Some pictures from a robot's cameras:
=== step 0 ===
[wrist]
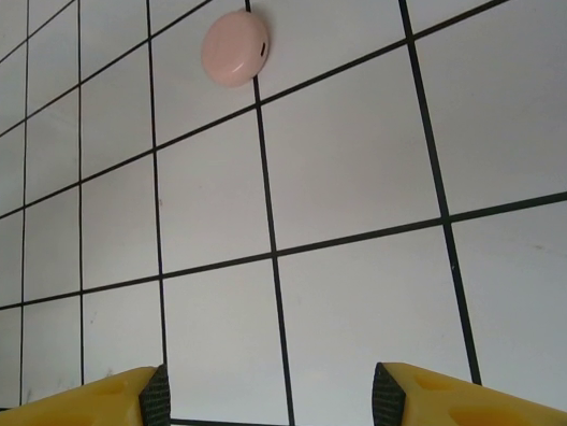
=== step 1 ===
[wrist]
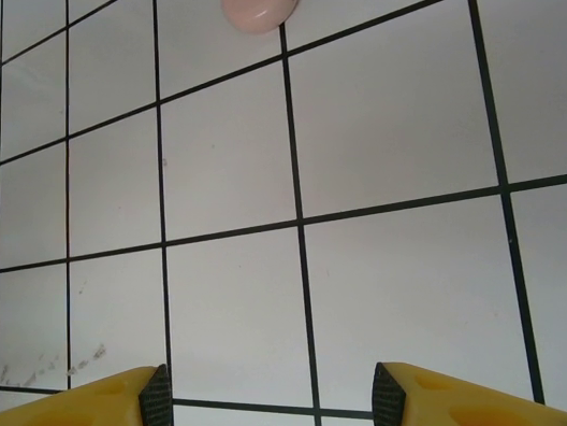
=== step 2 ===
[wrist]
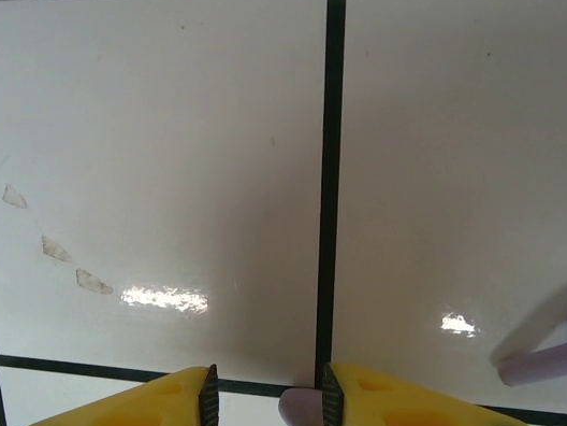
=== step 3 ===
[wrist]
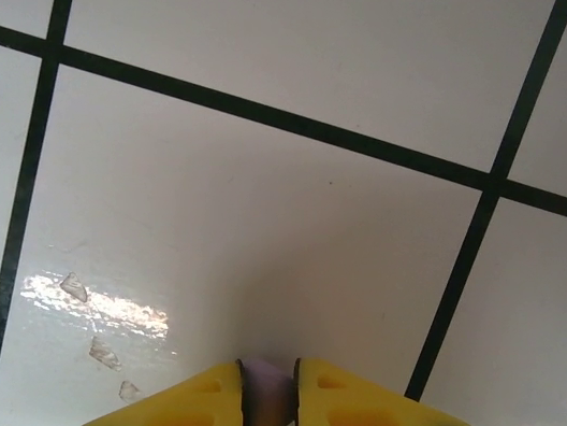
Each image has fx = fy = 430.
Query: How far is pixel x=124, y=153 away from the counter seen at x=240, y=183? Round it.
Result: ~1 in
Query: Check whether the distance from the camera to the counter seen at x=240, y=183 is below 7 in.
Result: yes
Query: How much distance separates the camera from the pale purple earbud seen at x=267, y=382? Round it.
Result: ~4 in
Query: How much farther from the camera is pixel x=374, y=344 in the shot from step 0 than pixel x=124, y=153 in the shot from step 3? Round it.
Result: 5 in
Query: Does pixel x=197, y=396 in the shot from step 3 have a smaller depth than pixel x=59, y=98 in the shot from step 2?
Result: yes
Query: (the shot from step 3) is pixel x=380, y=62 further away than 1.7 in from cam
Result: yes
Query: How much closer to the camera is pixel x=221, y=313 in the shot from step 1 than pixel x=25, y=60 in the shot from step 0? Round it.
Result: 9 in
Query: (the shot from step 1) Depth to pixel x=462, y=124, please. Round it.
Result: ~8 in
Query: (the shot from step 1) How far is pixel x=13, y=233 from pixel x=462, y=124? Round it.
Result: ~14 in
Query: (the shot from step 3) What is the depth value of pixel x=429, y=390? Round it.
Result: ~4 in
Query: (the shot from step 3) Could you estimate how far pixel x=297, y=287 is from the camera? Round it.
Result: ~4 in
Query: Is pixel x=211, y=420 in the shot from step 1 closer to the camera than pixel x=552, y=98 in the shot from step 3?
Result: no
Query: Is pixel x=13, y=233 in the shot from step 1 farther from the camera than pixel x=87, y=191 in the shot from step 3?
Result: yes
